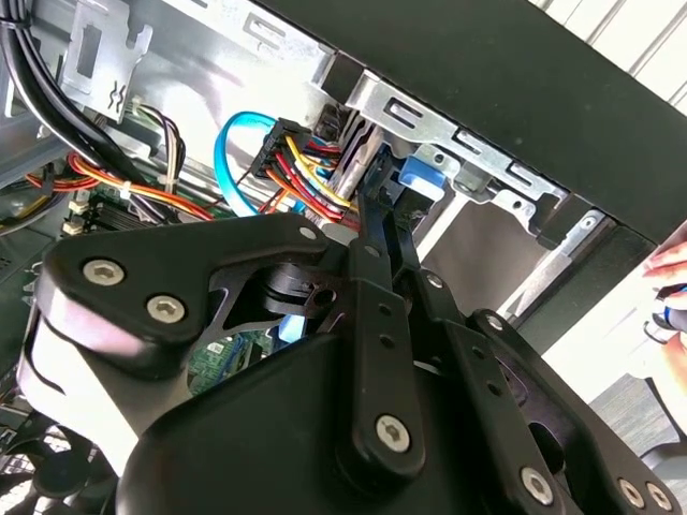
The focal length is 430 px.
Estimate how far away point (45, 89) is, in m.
0.170
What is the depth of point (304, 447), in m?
0.063
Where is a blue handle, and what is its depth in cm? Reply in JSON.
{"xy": [418, 188], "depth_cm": 15.3}
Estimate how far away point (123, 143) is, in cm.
29.7
